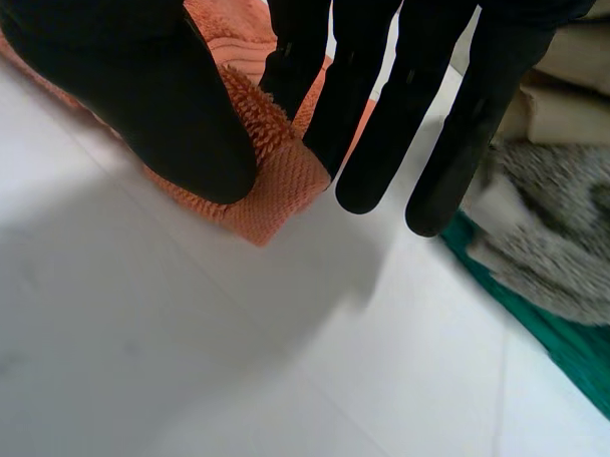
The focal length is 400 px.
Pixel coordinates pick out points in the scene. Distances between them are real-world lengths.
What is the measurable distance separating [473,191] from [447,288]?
49 mm

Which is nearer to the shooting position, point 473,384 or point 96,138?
point 96,138

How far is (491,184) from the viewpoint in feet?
0.576

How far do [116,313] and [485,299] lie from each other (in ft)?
0.594

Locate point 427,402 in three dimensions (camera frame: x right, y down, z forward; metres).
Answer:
(0.045, 0.064, 0.145)

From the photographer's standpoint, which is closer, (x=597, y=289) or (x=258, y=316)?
(x=258, y=316)

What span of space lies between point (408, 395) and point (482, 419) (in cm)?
4.0

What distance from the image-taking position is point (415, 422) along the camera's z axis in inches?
5.37

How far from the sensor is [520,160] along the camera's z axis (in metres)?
0.172

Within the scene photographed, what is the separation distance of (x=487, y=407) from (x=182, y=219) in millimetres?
142

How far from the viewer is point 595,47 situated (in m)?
0.131

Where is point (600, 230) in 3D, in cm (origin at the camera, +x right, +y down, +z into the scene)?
(12.3, 0.1, 16.2)

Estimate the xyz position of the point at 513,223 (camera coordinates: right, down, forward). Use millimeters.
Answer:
(91, -2, 172)

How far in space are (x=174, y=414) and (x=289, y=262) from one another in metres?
0.066

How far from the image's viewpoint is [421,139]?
0.292m

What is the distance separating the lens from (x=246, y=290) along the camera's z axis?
0.128m

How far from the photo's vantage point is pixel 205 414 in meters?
0.100

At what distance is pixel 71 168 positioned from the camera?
0.118 m

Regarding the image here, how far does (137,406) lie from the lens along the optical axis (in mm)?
92

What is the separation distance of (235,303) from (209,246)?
0.069 feet

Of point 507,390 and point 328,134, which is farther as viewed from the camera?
point 507,390
